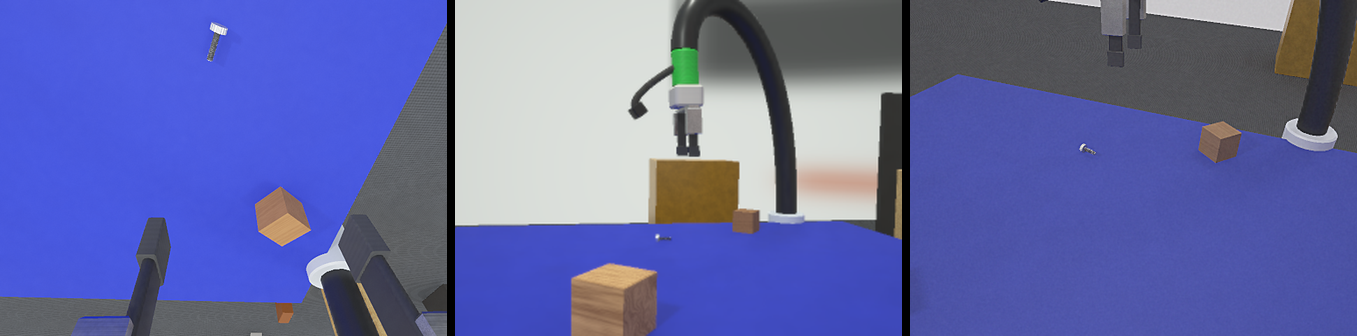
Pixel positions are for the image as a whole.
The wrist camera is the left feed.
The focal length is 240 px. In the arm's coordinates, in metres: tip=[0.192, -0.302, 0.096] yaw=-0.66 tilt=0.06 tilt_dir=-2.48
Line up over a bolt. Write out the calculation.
Bolt: pixel (216, 39)
Going straight down, the gripper lands at: (238, 97)
Offset right in the picture ≈ -0.022 m
Offset up in the picture ≈ 0.053 m
Picture right, in the arm's axes = (cos(yaw), sin(yaw)) = (cos(-0.66), sin(-0.66)) = (0.790, -0.613)
Picture up, in the arm's axes = (-sin(yaw), cos(yaw)) = (0.613, 0.790)
Move = offset right × picture right + offset up × picture up = -0.022 × (0.790, -0.613) + 0.053 × (0.613, 0.790) = (0.015, 0.055) m
New position = tip + move = (0.192, -0.302) + (0.015, 0.055) = (0.207, -0.247) m
Length of the move = √(0.015² + 0.055²) = 0.057 m
Lined up before moving (within 0.02 m)? 0.057 ≥ 0.02, so no
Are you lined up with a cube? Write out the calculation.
Cube: pixel (282, 217)
Going straight down, the gripper lands at: (238, 97)
Offset right in the picture ≈ 0.052 m
Offset up in the picture ≈ -0.127 m
Picture right, in the arm's axes = (cos(yaw), sin(yaw)) = (cos(-0.66), sin(-0.66)) = (0.790, -0.613)
Picture up, in the arm's axes = (-sin(yaw), cos(yaw)) = (0.613, 0.790)
Move = offset right × picture right + offset up × picture up = 0.052 × (0.790, -0.613) + (-0.127) × (0.613, 0.790) = (-0.037, -0.132) m
New position = tip + move = (0.192, -0.302) + (-0.037, -0.132) = (0.155, -0.434) m
Length of the move = √((-0.037)² + (-0.132)²) = 0.137 m
Lined up (within 0.02 m)? 0.137 ≥ 0.02, so no
